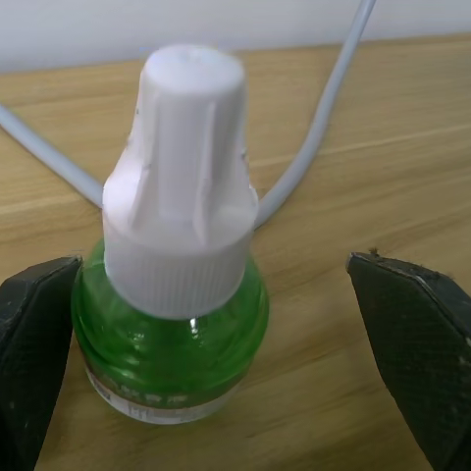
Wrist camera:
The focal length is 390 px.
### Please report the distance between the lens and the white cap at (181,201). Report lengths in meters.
~0.058 meters

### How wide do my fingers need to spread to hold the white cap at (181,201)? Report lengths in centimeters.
~2.4 centimeters

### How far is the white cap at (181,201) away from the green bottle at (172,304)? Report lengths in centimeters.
~2.3 centimeters

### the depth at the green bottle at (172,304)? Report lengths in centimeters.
~7.2 centimeters

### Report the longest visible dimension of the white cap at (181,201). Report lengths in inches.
~1.8 inches

